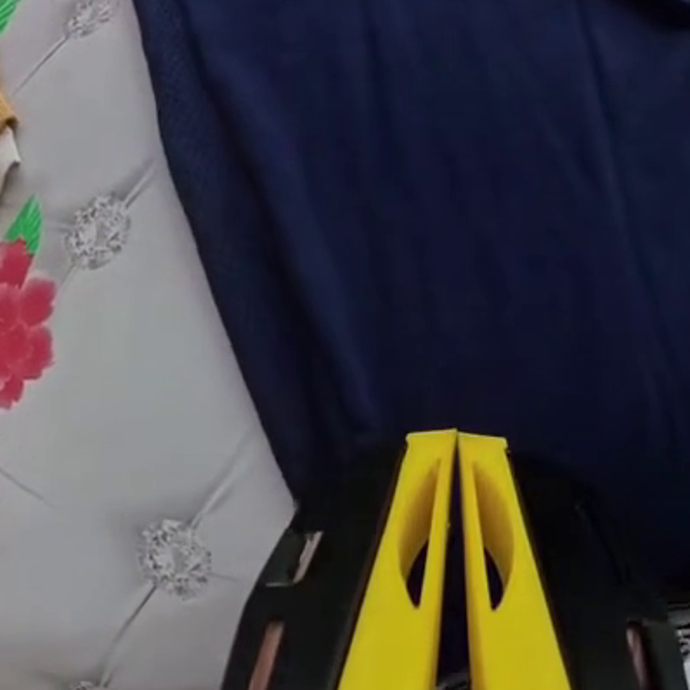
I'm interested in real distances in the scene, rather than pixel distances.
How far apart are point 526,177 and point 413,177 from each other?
0.04 m

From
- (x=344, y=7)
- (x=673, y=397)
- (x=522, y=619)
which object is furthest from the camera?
(x=344, y=7)

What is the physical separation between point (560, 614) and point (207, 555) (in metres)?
0.14

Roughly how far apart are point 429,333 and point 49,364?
0.15 meters

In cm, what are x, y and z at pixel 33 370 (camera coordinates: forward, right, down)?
(18.6, -13.0, 0.5)

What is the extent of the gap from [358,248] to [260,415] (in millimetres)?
66

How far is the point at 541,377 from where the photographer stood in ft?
0.53

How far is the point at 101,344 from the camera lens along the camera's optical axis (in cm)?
18.2

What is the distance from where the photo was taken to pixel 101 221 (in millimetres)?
189

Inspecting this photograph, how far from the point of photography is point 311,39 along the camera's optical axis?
0.604ft

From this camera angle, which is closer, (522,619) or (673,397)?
(522,619)

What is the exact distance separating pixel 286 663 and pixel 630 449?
14.9 centimetres

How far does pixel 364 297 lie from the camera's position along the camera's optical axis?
0.17 metres

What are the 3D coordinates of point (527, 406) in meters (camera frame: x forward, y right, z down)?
(0.161, 0.064, 0.021)

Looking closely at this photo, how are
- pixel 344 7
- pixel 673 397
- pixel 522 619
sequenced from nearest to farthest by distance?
1. pixel 522 619
2. pixel 673 397
3. pixel 344 7

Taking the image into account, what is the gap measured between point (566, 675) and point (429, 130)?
17.8 cm

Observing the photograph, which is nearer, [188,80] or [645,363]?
[645,363]

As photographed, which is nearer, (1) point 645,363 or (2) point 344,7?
(1) point 645,363

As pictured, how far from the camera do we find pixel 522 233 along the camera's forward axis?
0.554 feet

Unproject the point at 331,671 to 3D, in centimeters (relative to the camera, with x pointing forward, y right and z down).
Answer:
(6.1, -0.4, 4.7)

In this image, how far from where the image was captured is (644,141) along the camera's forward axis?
168mm

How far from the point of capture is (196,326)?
178 millimetres

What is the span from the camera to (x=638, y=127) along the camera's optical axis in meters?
0.17
